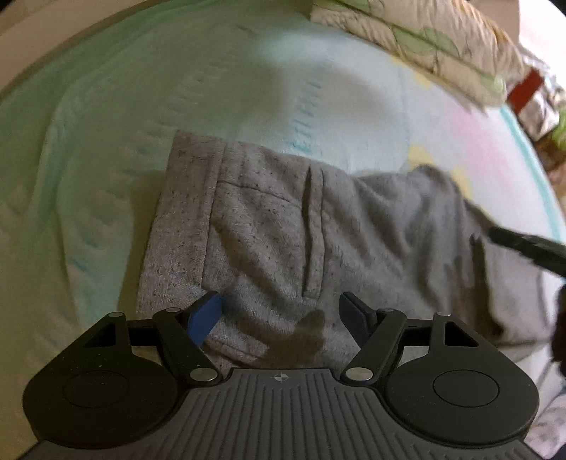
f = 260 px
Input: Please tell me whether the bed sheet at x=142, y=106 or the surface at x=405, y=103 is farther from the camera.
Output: the surface at x=405, y=103
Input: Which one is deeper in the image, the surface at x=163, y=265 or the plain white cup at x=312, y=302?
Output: not in the image
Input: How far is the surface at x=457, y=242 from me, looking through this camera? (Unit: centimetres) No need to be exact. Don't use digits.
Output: twenty-three centimetres
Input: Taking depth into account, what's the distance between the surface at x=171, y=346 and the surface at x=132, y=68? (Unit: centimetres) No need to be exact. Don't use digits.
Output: thirty-six centimetres
